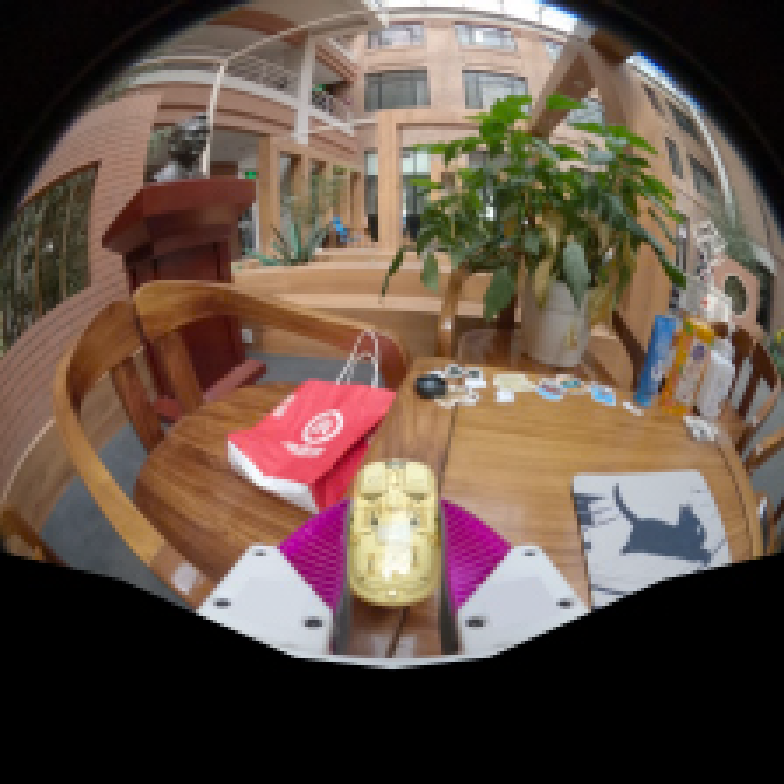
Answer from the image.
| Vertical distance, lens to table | 22.7 centimetres |
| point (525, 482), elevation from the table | 0.0 centimetres |
